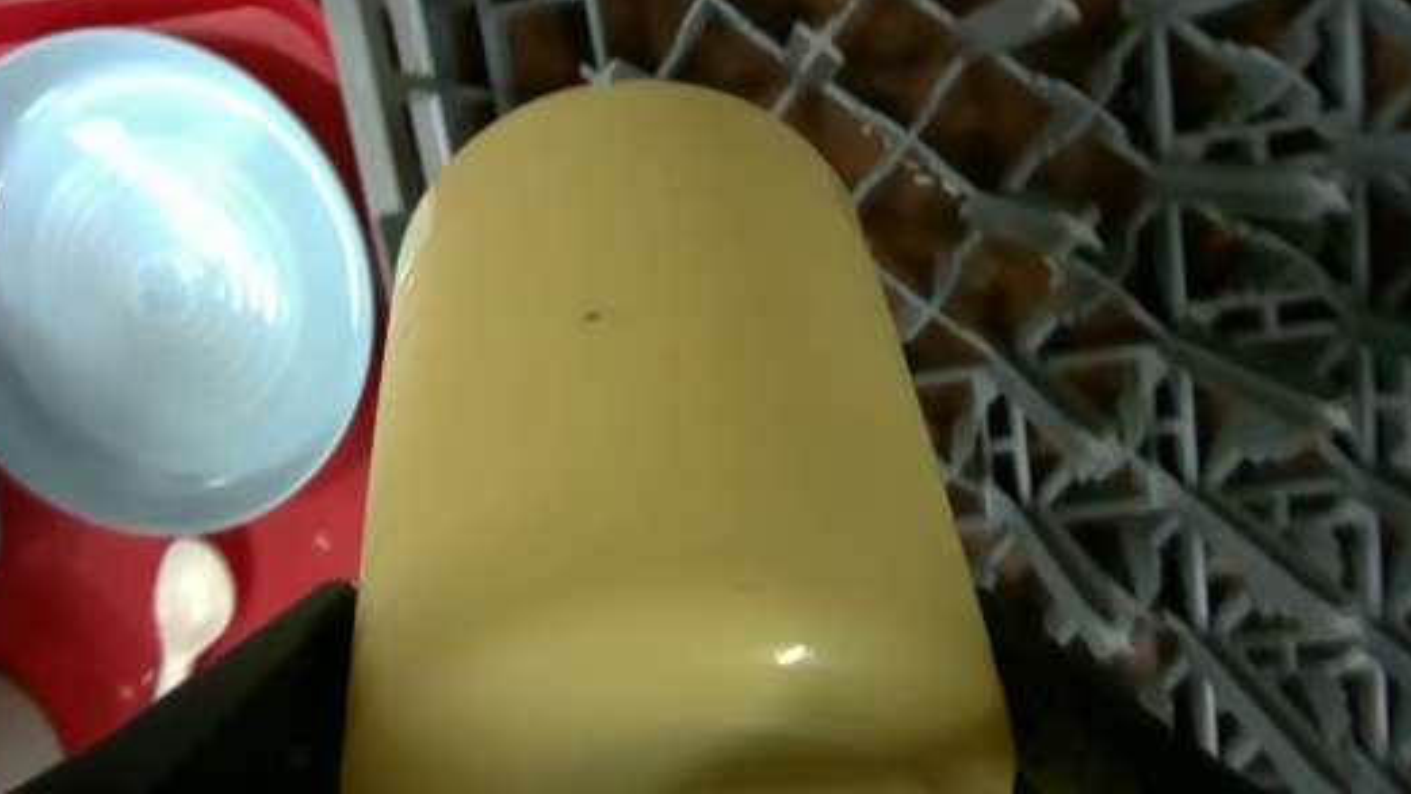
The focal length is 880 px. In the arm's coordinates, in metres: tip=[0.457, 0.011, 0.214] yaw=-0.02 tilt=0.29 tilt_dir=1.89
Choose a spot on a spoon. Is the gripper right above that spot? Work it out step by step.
Spoon: pixel (190, 589)
Where the gripper would land: (713, 312)
Offset right in the picture ≈ -0.206 m
Offset up in the picture ≈ -0.117 m
Picture right, in the arm's axes = (cos(yaw), sin(yaw)) = (cos(-0.02), sin(-0.02)) = (1.000, -0.020)
Picture up, in the arm's axes = (-sin(yaw), cos(yaw)) = (0.020, 1.000)
Move = offset right × picture right + offset up × picture up = -0.206 × (1.000, -0.020) + (-0.117) × (0.020, 1.000) = (-0.208, -0.113) m
Target = tip + move = (0.457, 0.011) + (-0.208, -0.113) = (0.249, -0.102) m
Length of the move = √((-0.208)² + (-0.113)²) = 0.237 m
Lined up (within 0.02 m)? 0.237 ≥ 0.02, so no
